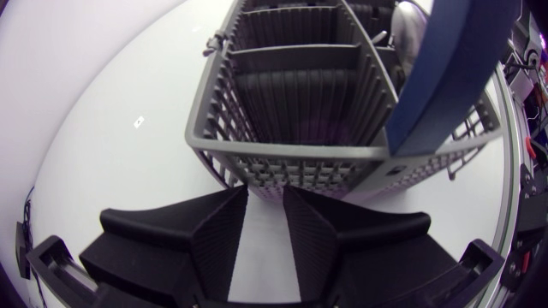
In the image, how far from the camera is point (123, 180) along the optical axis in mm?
200

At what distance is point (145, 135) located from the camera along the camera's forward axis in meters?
0.227

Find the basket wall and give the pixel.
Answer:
(291, 154)

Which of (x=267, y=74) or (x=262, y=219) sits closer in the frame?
(x=267, y=74)

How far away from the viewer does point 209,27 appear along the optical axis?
0.335 metres

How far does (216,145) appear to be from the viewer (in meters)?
0.071

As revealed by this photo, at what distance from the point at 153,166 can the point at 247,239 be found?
0.457 ft

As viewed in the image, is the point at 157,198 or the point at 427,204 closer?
the point at 427,204

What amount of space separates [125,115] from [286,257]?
30.8 centimetres

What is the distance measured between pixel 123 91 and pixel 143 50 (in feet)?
0.463

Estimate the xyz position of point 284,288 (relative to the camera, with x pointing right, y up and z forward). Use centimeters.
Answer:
(1.6, -12.4, 12.6)

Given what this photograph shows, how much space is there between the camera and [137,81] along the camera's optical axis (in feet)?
0.971

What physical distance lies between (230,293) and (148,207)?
0.415 feet

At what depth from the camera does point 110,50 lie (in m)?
0.394

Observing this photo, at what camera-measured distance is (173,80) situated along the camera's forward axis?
0.270m

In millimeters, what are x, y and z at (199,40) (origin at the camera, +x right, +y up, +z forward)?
(-123, 185, 315)

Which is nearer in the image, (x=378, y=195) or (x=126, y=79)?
(x=378, y=195)

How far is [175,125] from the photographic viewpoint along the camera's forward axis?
0.224 meters
